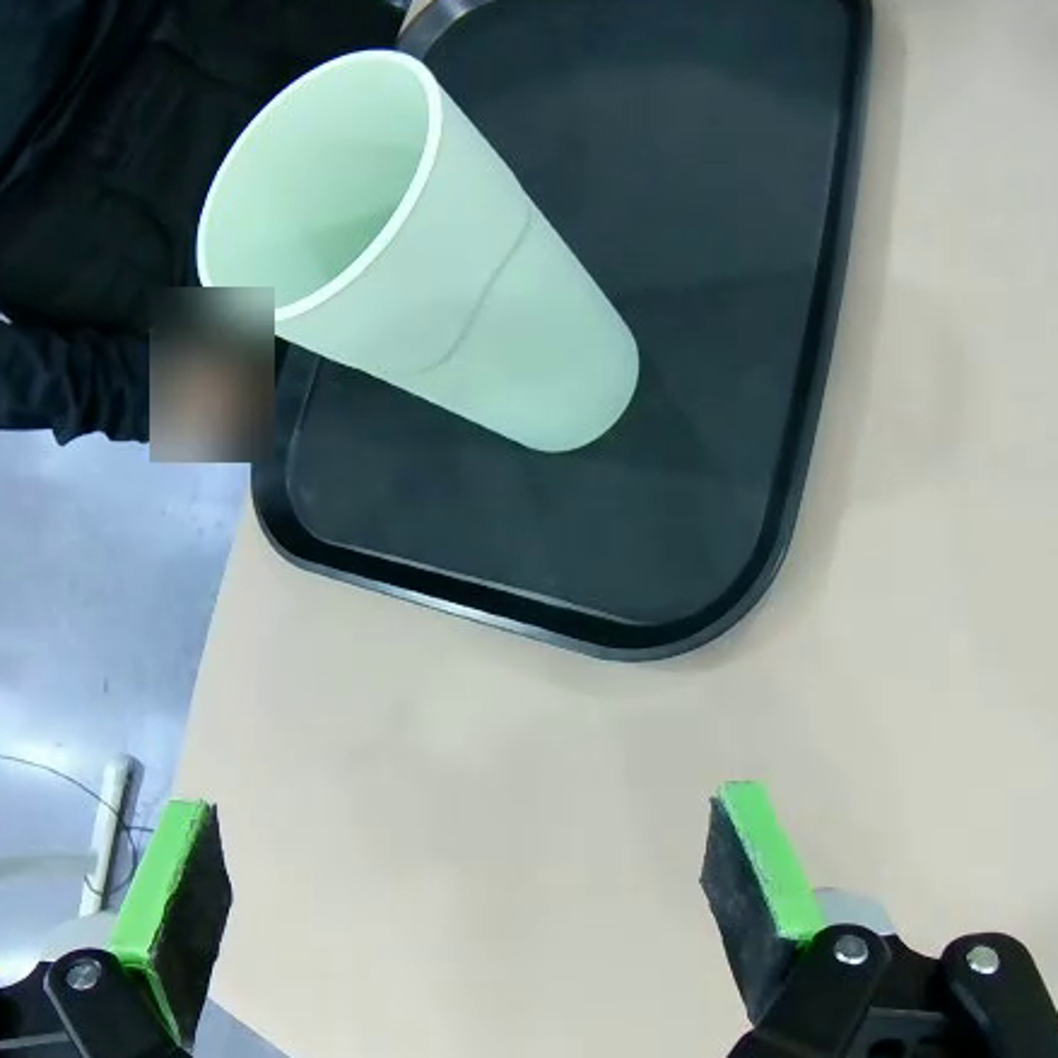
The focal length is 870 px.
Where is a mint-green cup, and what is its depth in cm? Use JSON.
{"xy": [420, 256], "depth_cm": 21.1}
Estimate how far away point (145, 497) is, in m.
1.860
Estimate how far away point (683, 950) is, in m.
0.282
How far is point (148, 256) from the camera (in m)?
0.499
